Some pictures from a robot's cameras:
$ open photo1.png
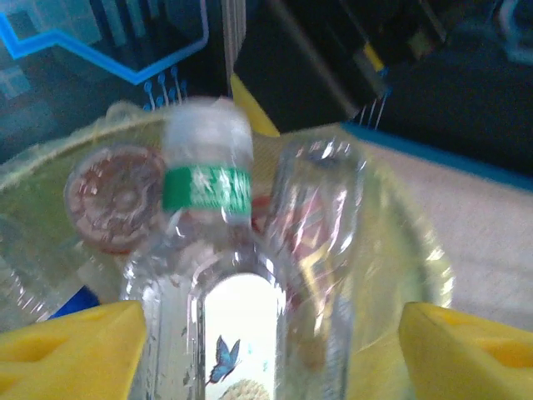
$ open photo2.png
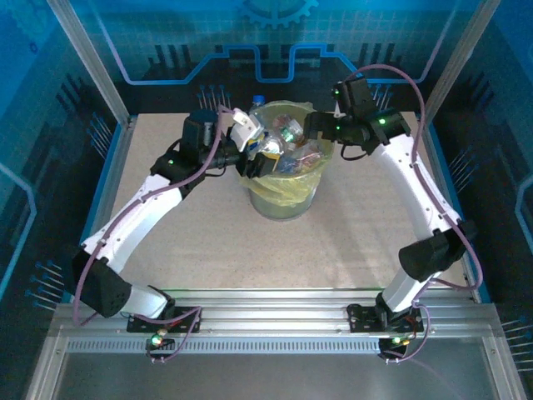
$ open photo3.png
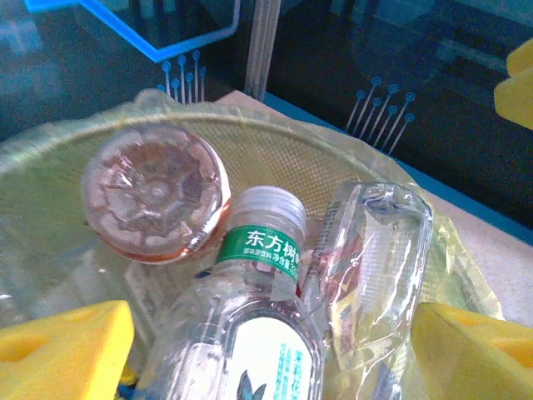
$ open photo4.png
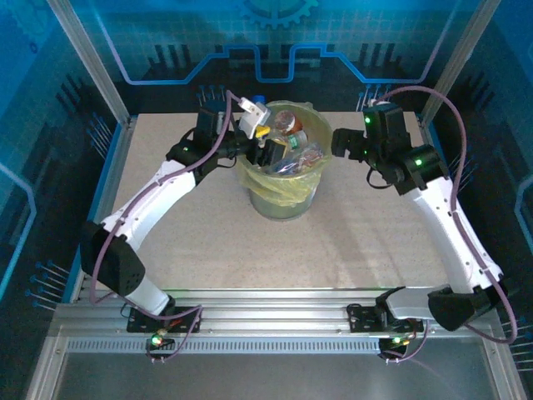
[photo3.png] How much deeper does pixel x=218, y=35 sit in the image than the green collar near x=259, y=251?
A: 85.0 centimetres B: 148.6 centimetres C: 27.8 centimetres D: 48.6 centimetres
D: 48.6 centimetres
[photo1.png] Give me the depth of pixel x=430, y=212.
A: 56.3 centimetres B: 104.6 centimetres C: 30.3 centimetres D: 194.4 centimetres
A: 56.3 centimetres
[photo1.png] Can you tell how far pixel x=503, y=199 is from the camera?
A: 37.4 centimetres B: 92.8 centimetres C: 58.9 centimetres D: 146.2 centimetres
C: 58.9 centimetres
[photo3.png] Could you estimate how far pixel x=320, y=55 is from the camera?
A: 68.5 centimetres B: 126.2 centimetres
A: 68.5 centimetres
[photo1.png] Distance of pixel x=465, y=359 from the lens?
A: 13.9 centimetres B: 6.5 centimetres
B: 6.5 centimetres
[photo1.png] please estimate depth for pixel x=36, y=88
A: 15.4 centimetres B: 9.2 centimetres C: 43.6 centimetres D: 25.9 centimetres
C: 43.6 centimetres
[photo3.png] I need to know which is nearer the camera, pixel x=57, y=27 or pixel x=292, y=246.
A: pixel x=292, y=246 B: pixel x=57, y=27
A: pixel x=292, y=246
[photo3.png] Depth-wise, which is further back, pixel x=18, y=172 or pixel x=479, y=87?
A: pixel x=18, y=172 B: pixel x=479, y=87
B: pixel x=479, y=87
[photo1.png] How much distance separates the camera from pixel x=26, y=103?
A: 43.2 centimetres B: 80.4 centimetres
A: 43.2 centimetres
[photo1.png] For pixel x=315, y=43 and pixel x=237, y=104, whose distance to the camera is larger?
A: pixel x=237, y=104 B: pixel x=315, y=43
A: pixel x=237, y=104
